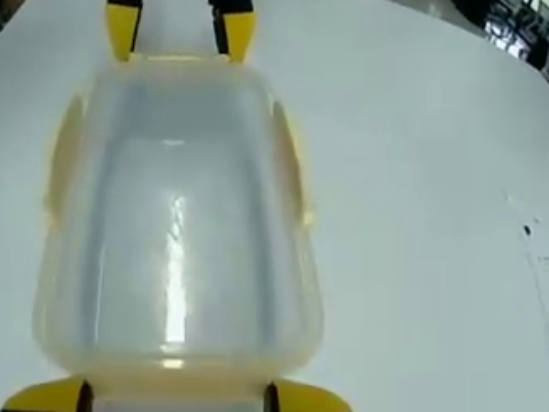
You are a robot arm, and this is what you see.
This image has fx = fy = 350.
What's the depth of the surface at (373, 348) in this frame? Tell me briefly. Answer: Its depth is about 20.5 cm.
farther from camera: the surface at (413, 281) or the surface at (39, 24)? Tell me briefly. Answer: The surface at (39, 24) sits farther back.
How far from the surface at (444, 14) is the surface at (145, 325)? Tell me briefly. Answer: I get 426.8 cm.
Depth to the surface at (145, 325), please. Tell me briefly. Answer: Maybe 16.7 cm.
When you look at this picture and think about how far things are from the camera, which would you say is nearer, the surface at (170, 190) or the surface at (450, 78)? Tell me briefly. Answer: The surface at (170, 190) is nearer.
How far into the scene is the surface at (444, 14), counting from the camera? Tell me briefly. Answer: Roughly 321.7 cm from the viewpoint.
